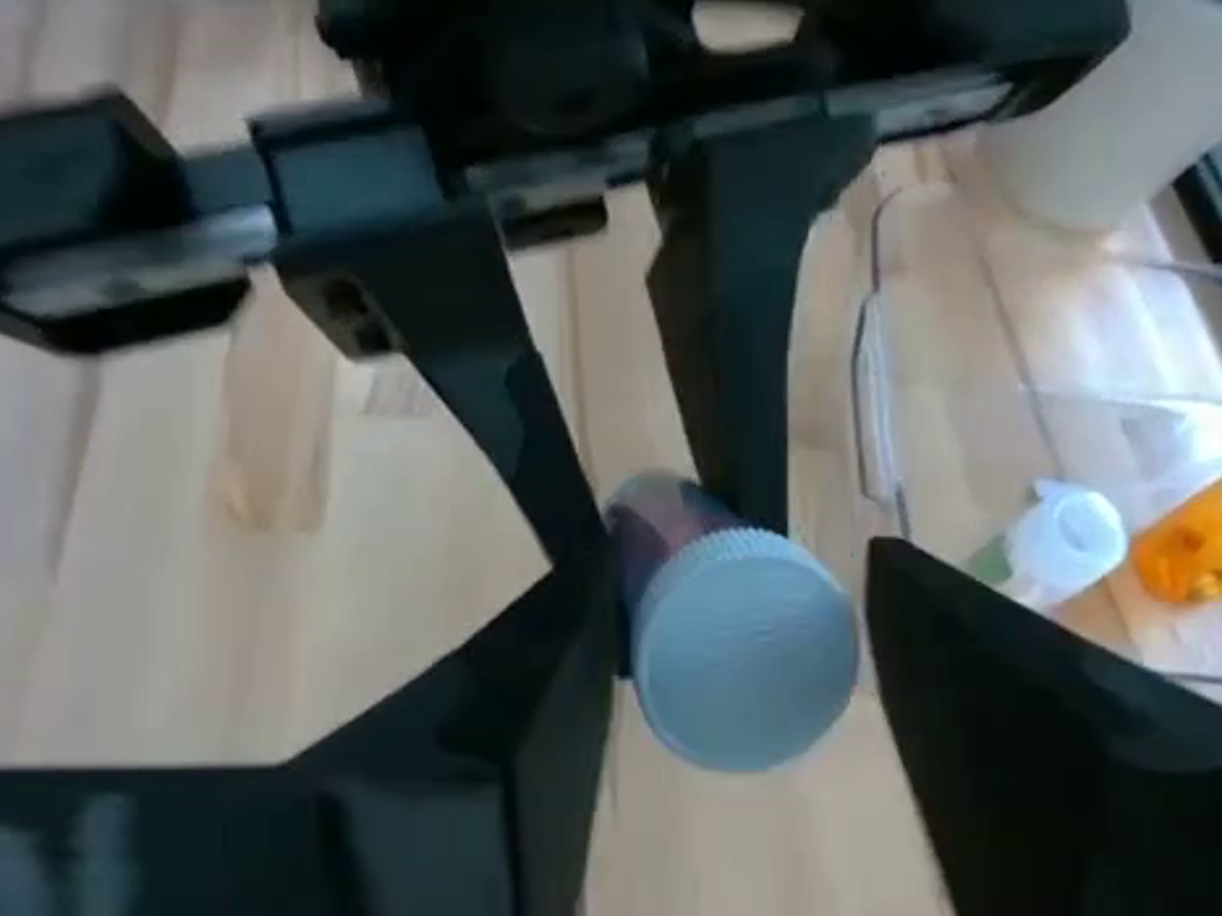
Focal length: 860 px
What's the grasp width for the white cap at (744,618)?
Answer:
2.6 cm.
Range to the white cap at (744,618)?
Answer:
9.5 cm.
